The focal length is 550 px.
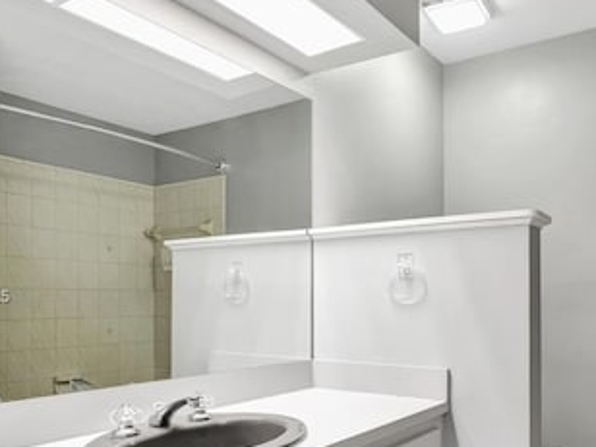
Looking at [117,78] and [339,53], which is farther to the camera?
[339,53]

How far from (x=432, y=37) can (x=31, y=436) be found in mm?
2513

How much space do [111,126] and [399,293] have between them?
967 millimetres

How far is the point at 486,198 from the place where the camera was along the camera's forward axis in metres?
2.93

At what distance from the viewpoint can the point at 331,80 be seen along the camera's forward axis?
2.34 meters

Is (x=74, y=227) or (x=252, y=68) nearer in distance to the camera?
(x=74, y=227)

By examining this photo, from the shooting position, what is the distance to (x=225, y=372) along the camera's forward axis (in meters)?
1.80

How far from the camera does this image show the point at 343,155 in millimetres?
2387

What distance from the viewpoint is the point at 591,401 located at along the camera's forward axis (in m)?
2.41

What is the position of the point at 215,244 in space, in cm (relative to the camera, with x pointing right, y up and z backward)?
(-25, -8, -185)

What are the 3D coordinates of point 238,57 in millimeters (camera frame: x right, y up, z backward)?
(-168, 508, -1870)

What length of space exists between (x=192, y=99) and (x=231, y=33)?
26 cm

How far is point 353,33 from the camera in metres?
1.89

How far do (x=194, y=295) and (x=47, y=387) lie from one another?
510 millimetres

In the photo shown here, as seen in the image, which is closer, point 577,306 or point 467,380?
point 467,380

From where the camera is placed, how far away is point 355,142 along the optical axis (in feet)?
8.10

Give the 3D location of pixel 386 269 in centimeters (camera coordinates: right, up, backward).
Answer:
(31, -16, -186)

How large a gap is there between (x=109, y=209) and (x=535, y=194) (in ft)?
6.85

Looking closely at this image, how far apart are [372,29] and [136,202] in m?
0.92

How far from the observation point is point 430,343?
5.65ft

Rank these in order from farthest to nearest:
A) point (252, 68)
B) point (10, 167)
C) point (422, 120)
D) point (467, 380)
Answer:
point (422, 120) > point (252, 68) > point (467, 380) > point (10, 167)

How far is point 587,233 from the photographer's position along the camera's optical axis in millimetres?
2535

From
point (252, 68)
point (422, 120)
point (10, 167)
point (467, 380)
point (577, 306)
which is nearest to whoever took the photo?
point (10, 167)
